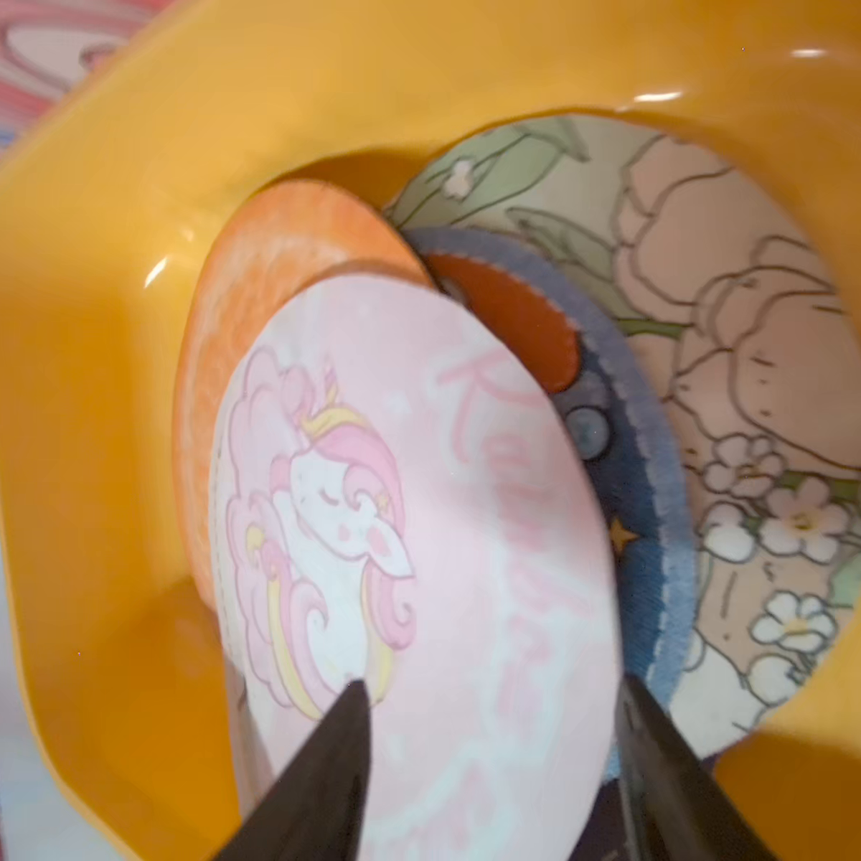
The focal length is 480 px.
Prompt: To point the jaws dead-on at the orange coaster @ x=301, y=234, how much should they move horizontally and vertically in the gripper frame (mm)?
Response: About 75 mm to the left and 69 mm up.

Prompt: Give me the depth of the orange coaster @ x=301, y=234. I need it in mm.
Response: 176 mm or so.

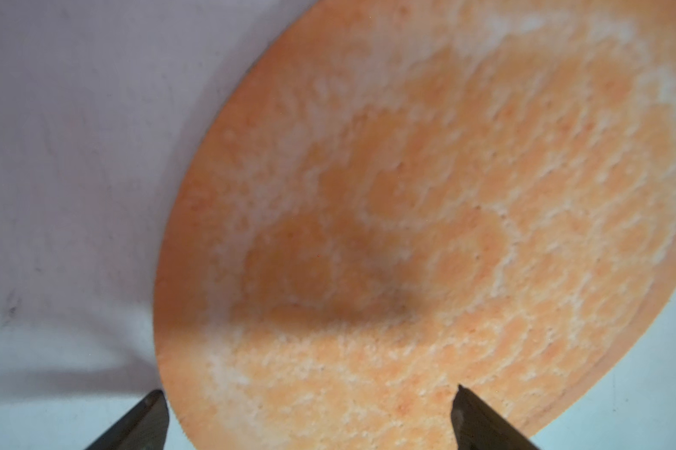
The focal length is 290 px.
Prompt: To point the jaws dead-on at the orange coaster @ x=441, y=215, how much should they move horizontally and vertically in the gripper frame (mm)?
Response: About 43 mm to the right and 55 mm up.

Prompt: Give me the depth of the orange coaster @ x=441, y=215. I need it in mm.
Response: 91 mm or so.

